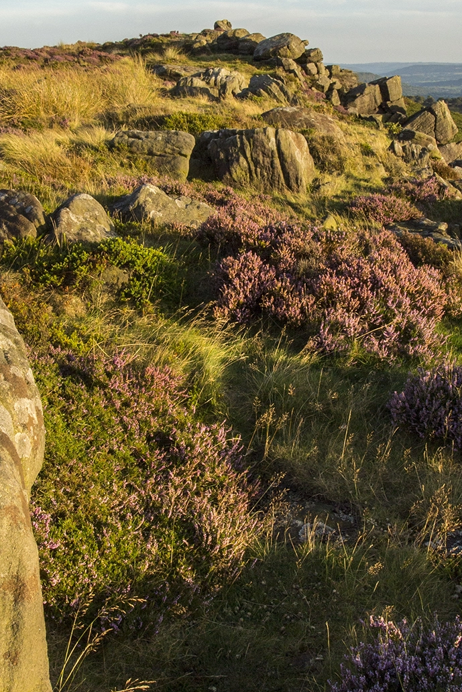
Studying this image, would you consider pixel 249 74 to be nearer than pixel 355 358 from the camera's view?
No

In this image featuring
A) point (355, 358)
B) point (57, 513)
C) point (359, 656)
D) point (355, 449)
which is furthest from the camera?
point (355, 358)

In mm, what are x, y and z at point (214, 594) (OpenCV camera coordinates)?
(-105, 1554, 4520)

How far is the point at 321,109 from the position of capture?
1113 inches

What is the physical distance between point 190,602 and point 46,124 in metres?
13.7

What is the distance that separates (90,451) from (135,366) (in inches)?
48.7

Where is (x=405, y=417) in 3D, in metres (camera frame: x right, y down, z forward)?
(1.57, 0.62, 6.43)

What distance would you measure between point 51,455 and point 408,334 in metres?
4.55

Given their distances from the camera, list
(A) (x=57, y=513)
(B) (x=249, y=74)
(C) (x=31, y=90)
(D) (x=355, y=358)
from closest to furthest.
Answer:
(A) (x=57, y=513) → (D) (x=355, y=358) → (C) (x=31, y=90) → (B) (x=249, y=74)

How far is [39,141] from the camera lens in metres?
13.5

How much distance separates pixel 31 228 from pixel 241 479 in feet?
14.1

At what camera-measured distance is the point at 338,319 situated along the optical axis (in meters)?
7.55

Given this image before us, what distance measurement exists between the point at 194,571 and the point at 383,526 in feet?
5.12

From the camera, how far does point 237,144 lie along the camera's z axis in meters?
13.6

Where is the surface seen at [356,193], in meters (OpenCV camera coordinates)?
(2.61, -3.21, 14.65)

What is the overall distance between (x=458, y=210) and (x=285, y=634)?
9.98m

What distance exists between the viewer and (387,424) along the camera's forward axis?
257 inches

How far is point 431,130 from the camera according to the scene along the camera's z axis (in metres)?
32.0

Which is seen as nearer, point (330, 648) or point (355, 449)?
point (330, 648)

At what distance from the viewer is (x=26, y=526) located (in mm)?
3444

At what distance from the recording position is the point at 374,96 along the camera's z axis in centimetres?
3405

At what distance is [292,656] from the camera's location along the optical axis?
13.8 feet
